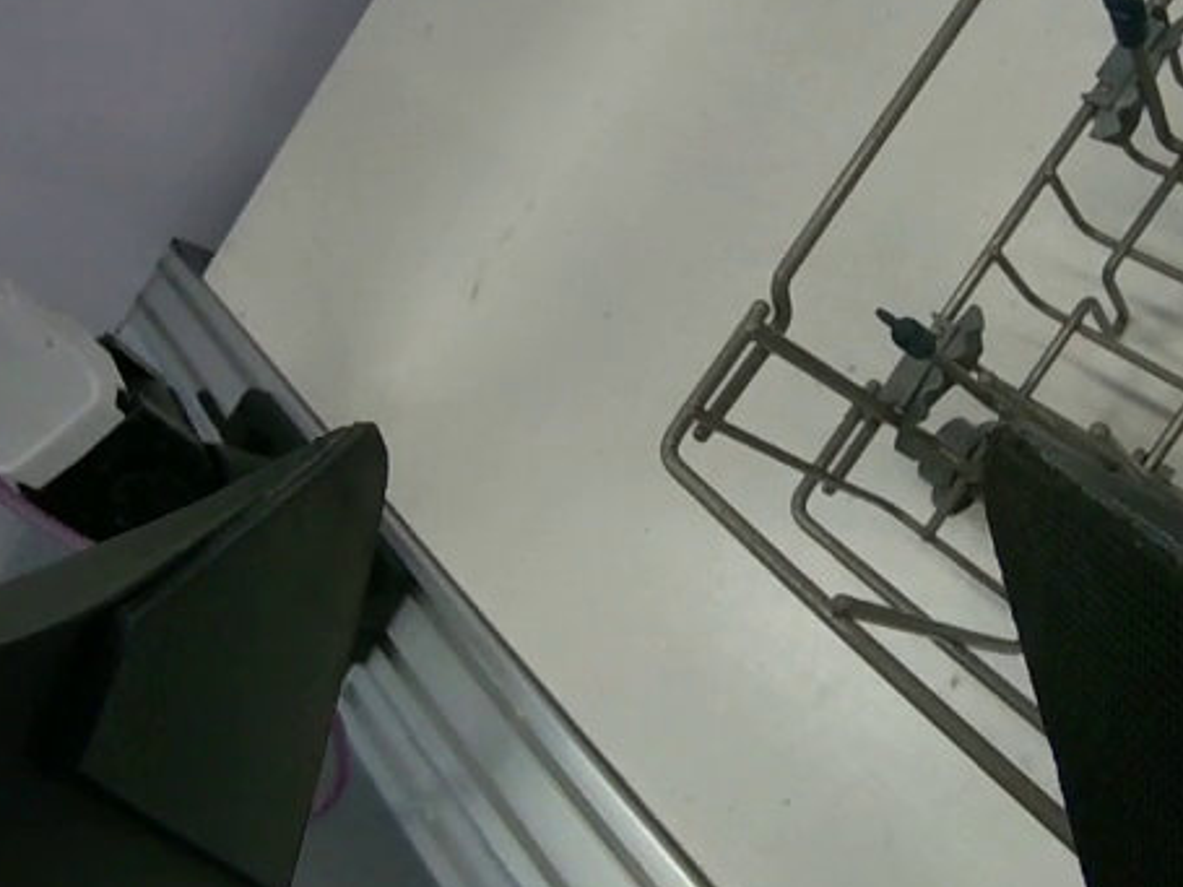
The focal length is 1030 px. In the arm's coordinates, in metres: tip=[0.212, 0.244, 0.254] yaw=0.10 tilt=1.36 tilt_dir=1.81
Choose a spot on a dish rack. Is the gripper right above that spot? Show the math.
Dish rack: at (945, 370)
Where the gripper would land: (1092, 616)
Gap right in the picture ~ -0.011 m
Gap up in the picture ~ 0.059 m
Picture right, in the arm's axes = (cos(yaw), sin(yaw)) = (cos(0.10), sin(0.10)) = (0.995, 0.100)
Picture up, in the arm's axes = (-sin(yaw), cos(yaw)) = (-0.100, 0.995)
Move = gap right * picture right + gap up * picture up = -0.011 * (0.995, 0.100) + 0.059 * (-0.100, 0.995) = (-0.017, 0.058) m
New position = tip + move = (0.212, 0.244) + (-0.017, 0.058) = (0.195, 0.302) m
Length of the move = sqrt((-0.017)**2 + 0.058**2) = 0.060 m
Lined up (within 0.02 m)? 0.060 >= 0.02, so no
